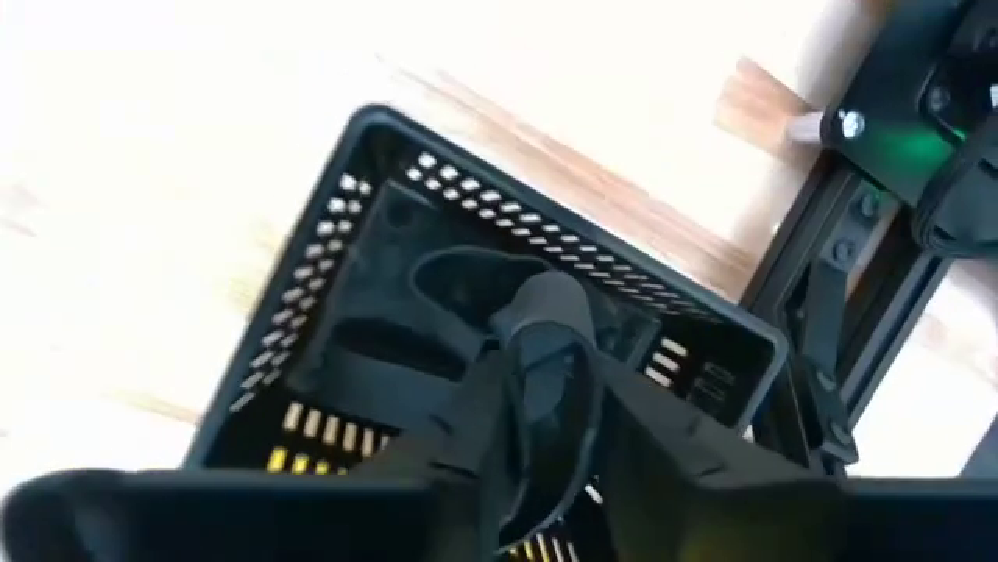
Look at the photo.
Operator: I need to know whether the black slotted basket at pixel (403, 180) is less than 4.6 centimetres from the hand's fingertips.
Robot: no
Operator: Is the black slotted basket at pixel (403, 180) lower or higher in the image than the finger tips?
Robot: higher
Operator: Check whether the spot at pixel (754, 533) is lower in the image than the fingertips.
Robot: yes
